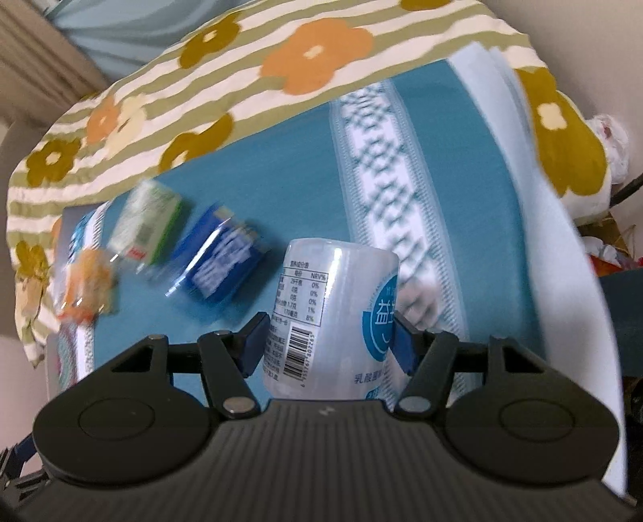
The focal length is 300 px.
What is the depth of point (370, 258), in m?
0.116
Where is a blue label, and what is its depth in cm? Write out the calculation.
Position in the image: (380, 321)
Endpoints: (373, 358), (381, 288)
Apparent span = sqrt((381 - 373)**2 + (358 - 288)**2) = 70 px
Physical span ~ 2.9 cm
Distance = focal length * physical span / apparent span = 300 * 2.9 / 70 = 12.4 cm
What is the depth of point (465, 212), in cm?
21.6
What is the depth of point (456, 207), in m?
0.221
